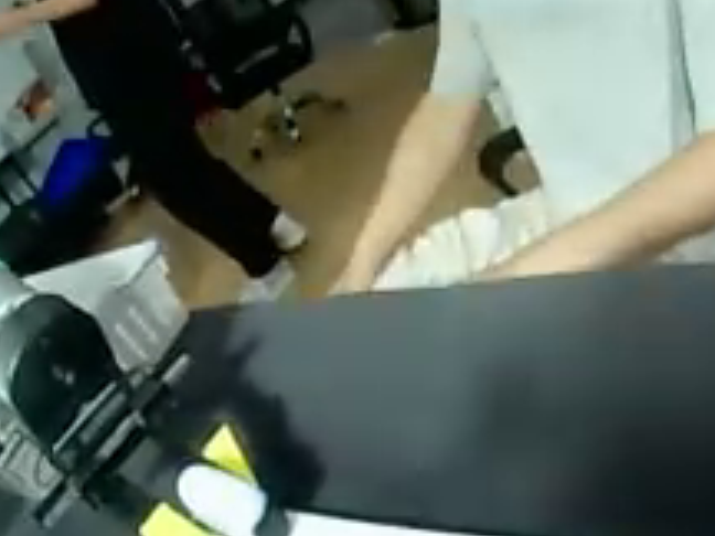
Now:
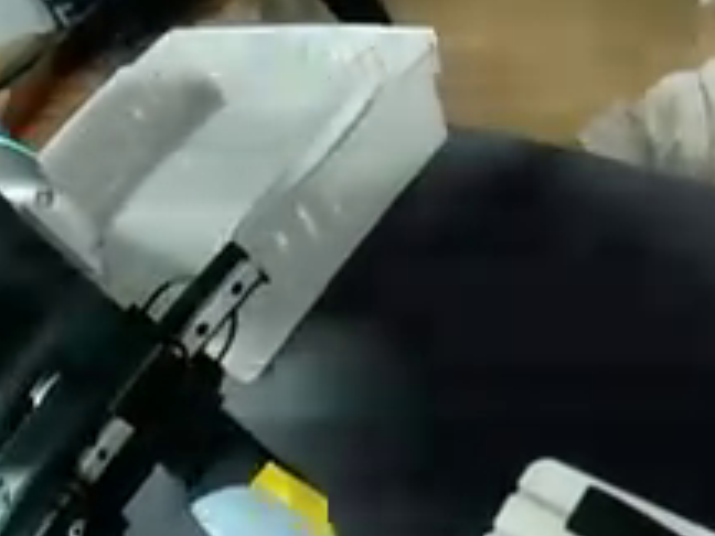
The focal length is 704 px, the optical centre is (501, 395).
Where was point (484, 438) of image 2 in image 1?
hidden
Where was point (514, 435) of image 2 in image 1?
hidden
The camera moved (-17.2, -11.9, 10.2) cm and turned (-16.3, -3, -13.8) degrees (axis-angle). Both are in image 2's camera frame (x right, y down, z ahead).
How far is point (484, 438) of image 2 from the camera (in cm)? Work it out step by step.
Match in image 1: hidden, so can't triangulate
Depth by eye ≈ 32.9 cm
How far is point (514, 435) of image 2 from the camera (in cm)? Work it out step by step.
Match in image 1: hidden, so can't triangulate
Depth by eye ≈ 32.5 cm
